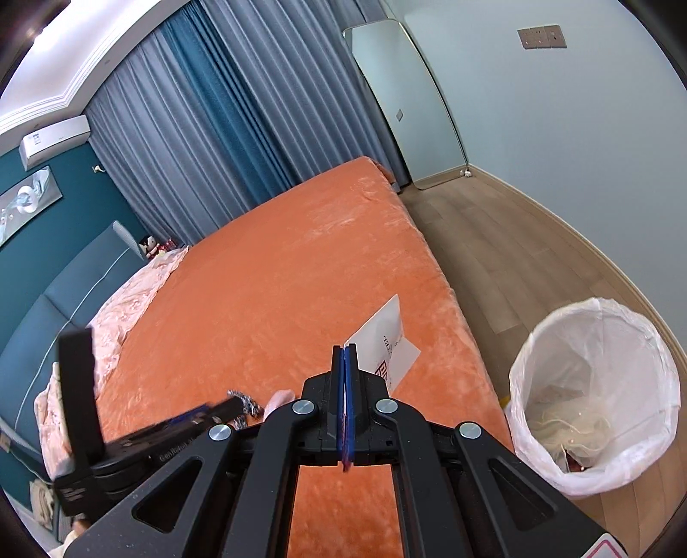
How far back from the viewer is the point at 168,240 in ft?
7.164

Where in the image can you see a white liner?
(593, 386)

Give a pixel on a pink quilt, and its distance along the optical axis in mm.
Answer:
[129, 301], 1271 mm

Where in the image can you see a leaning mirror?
(408, 107)

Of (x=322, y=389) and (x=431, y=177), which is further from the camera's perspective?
(x=431, y=177)

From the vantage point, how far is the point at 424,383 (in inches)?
13.05

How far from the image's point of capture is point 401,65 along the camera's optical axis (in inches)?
56.68

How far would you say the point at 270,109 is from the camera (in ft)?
5.228

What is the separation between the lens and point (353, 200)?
0.934 meters

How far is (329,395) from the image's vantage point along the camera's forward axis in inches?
3.62

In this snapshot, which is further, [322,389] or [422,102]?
[422,102]

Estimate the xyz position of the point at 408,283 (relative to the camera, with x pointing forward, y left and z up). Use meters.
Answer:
(0.493, -0.120, 0.009)

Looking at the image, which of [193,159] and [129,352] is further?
[193,159]

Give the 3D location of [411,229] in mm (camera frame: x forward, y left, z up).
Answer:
(661, -170, 150)

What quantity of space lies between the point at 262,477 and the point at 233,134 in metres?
2.217

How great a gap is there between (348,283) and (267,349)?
0.222 meters

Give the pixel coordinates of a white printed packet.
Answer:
(387, 344)

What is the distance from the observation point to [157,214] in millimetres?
2024

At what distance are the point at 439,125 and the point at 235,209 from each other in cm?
180.7

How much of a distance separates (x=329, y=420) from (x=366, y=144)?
2065 millimetres

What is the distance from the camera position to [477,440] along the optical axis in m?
0.062
